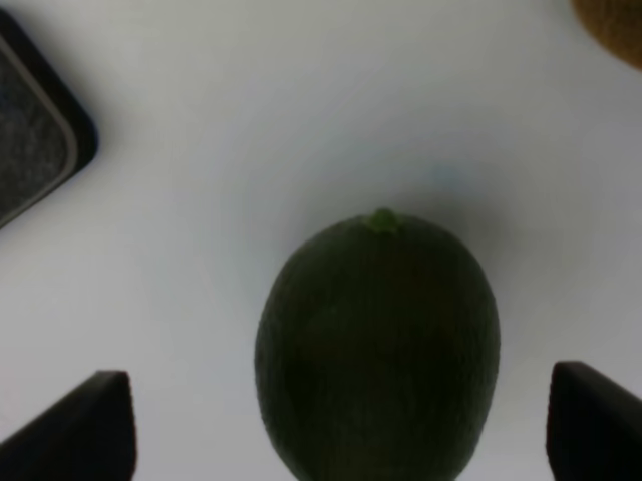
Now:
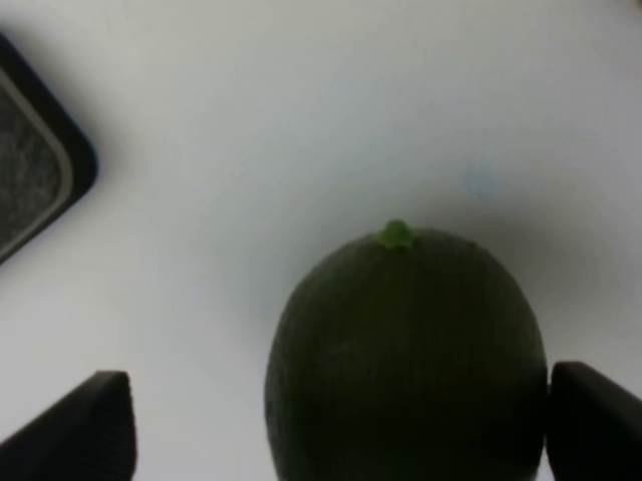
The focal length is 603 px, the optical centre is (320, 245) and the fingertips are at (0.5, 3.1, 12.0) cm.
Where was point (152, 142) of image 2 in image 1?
[150, 123]
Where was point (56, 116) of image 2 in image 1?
[63, 96]
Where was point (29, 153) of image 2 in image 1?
[39, 130]
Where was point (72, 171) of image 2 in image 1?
[77, 147]
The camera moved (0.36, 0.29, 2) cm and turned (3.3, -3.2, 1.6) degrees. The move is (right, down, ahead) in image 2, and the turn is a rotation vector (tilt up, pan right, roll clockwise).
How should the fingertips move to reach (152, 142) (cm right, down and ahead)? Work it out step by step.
In image 1: (150, 123)
Lens distortion: small
With the camera's turn undone = (150, 123) rotated by (-3.3, 3.2, -1.6) degrees = (185, 164)
Shift in x = 185 - 152 = 33 px
Pixels from centre = 185 - 320 = -135 px
Depth = (focal length * move right - pixels from centre * move ahead) / shift = (603 * 0.36 - (-135) * 2) / 33 = (217.08 - (-270)) / 33 = 487.08 / 33 = 14.8 cm
Right of the camera = (x - centre x) * depth / focal length = (152 - 320) * 14.8 / 603 = -4.1 cm
Down from the camera = (y - centre y) * depth / focal length = (142 - 245) * 14.8 / 603 = -2.5 cm
Offset = (right, down, depth) - fingertips = (-4.1, -2.5, 14.8) - (0.5, 3.1, 12.0) = (-4.6, -5.6, 2.8) cm
Is that point where the fingertips would close? no
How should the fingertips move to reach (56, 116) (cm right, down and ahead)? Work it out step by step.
In image 1: (63, 96)
Lens distortion: small
With the camera's turn undone = (63, 96) rotated by (-3.3, 3.2, -1.6) degrees = (101, 142)
Shift in x = 101 - 56 = 45 px
Pixels from centre = 101 - 320 = -219 px
Depth = (focal length * move right - pixels from centre * move ahead) / shift = (603 * 0.36 - (-219) * 2) / 45 = (217.08 - (-438)) / 45 = 655.08 / 45 = 14.6 cm
Right of the camera = (x - centre x) * depth / focal length = (56 - 320) * 14.6 / 603 = -6.4 cm
Down from the camera = (y - centre y) * depth / focal length = (116 - 245) * 14.6 / 603 = -3.1 cm
Offset = (right, down, depth) - fingertips = (-6.4, -3.1, 14.6) - (0.5, 3.1, 12.0) = (-6.9, -6.2, 2.6) cm
Is that point where the fingertips would close? no
